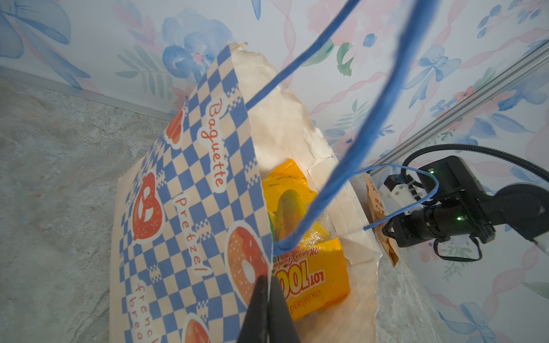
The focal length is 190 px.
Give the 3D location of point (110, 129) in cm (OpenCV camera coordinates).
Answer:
(-30.6, -8.0, 36.5)

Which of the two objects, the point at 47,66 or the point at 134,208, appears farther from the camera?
the point at 47,66

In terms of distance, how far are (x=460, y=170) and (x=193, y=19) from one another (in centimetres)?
52.8

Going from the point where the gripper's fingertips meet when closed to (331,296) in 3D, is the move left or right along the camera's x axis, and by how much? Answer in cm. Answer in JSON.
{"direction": "right", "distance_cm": 7.0}

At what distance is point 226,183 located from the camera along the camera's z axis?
0.112m

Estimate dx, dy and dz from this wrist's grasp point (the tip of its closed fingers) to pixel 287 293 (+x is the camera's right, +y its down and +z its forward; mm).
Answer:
(17, 67, 106)

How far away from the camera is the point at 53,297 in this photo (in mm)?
229

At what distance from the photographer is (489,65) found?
0.559 meters

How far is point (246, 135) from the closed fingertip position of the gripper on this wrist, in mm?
71

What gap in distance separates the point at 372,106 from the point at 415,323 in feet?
1.950

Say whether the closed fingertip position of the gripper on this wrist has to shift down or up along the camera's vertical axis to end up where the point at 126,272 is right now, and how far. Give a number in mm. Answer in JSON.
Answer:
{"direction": "down", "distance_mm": 38}

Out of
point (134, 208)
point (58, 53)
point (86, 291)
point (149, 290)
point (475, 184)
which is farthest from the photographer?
point (58, 53)

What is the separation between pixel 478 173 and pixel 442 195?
0.455m

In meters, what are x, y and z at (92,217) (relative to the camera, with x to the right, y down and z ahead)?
(-0.267, 0.060, 0.286)

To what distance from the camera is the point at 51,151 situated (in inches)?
11.86

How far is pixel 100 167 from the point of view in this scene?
32.4 centimetres

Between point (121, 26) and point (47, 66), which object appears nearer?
point (121, 26)

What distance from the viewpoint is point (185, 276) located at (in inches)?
5.26

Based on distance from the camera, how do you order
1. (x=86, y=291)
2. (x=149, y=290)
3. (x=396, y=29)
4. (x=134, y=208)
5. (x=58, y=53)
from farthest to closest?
(x=396, y=29) → (x=58, y=53) → (x=86, y=291) → (x=134, y=208) → (x=149, y=290)

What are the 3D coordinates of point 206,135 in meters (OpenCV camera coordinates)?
(-0.042, -0.024, 0.126)

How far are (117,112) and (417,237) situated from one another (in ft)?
2.163

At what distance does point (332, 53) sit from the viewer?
0.449m

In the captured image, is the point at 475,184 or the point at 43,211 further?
the point at 475,184

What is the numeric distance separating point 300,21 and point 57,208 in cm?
49.5

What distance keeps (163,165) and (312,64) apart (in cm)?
42.1

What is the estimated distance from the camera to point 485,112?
62.8cm

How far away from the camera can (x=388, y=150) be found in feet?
2.714
